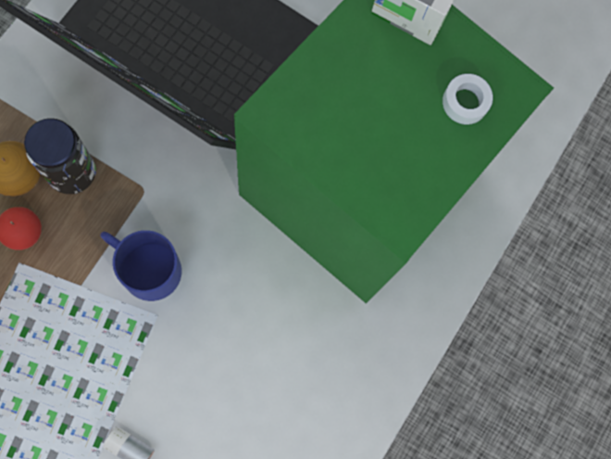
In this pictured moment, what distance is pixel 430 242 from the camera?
123.8cm

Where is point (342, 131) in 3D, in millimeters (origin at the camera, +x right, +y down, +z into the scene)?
(41, -109, 927)

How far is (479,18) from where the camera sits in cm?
132.5

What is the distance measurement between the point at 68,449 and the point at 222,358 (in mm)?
240

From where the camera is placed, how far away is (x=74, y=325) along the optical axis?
3.862 feet

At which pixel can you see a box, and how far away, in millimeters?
(411, 4), 899 millimeters

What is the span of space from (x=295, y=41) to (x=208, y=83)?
5.91 inches

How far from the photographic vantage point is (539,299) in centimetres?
203.6

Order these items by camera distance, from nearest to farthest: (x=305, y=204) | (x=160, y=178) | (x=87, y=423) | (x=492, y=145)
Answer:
(x=492, y=145) < (x=305, y=204) < (x=87, y=423) < (x=160, y=178)

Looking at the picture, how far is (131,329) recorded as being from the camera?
1181 millimetres

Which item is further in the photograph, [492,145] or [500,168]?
[500,168]

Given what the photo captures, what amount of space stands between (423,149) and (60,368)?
597 millimetres

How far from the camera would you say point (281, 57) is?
127.5 centimetres

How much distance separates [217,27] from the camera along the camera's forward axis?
1279 millimetres

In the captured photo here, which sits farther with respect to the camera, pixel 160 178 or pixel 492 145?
pixel 160 178

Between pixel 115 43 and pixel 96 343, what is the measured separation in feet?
1.468

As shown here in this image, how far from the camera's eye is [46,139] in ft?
3.580

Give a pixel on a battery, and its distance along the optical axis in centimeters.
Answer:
(129, 448), 111.4 centimeters

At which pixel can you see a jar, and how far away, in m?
[59,156], 1.087 m

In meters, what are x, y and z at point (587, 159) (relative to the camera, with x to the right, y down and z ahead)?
(0.725, -0.181, 2.126)
